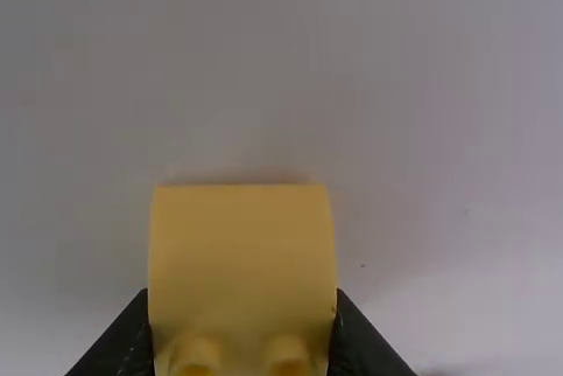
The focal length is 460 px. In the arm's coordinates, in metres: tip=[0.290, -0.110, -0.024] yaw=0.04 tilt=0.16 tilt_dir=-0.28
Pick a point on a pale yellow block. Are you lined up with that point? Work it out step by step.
Pale yellow block: at (241, 291)
Spot straight below the gripper: (234, 315)
Gap right in the picture ≈ -0.001 m
Gap up in the picture ≈ 0.018 m
Picture right, in the arm's axes = (cos(yaw), sin(yaw)) = (cos(0.04), sin(0.04)) = (0.999, 0.040)
Picture up, in the arm's axes = (-sin(yaw), cos(yaw)) = (-0.040, 0.999)
Move = gap right · picture right + gap up · picture up = -0.001 · (0.999, 0.040) + 0.018 · (-0.040, 0.999) = (-0.002, 0.018) m
Target = tip + move = (0.290, -0.110) + (-0.002, 0.018) = (0.288, -0.092) m
Length of the move = √((-0.002)² + 0.018²) = 0.018 m
Lined up (within 0.02 m)? 0.018 < 0.02, so yes
